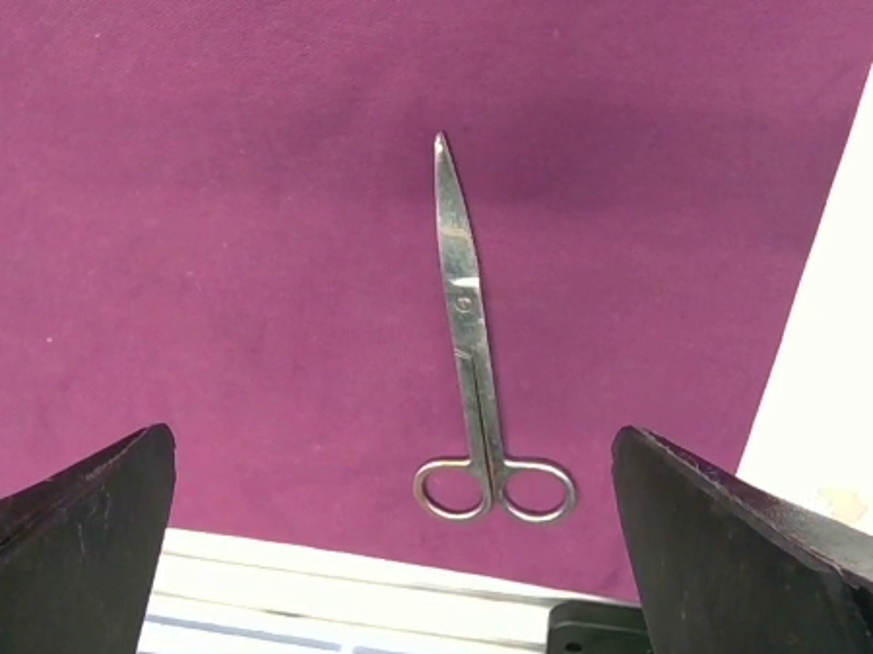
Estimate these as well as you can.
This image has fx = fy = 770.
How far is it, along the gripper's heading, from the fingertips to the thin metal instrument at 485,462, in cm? Roughly 4.9 cm
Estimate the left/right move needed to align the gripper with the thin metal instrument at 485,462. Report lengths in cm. Right 2.9 cm
